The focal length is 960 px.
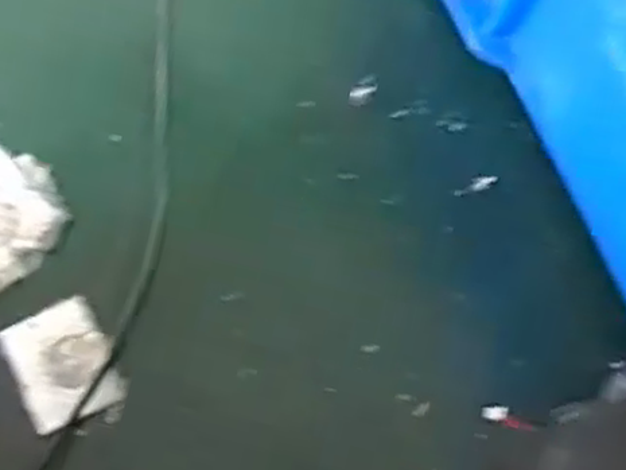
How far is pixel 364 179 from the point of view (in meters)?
0.411

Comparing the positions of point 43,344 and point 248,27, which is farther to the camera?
point 248,27

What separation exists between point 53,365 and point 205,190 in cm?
9.7

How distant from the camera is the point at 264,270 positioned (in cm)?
39.9

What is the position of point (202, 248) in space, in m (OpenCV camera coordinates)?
(-0.046, 0.006, 0.400)

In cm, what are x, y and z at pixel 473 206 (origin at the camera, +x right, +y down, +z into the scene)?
(6.6, -1.1, 40.6)

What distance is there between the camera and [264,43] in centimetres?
42.9

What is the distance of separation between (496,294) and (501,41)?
103 millimetres

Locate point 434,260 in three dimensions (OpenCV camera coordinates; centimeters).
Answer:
(4.9, 1.1, 40.0)

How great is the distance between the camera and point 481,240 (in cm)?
40.2

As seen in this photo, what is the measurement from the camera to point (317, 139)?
1.366 feet

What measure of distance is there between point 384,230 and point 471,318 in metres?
0.051

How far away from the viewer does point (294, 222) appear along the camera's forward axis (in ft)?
1.329

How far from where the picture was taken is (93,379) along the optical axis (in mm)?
372

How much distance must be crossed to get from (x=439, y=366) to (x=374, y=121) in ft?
0.359

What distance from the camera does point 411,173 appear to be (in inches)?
16.26

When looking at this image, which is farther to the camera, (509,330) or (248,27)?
(248,27)

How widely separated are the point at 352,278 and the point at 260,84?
0.095 m

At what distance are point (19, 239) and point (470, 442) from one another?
0.650 feet

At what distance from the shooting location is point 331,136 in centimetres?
41.7
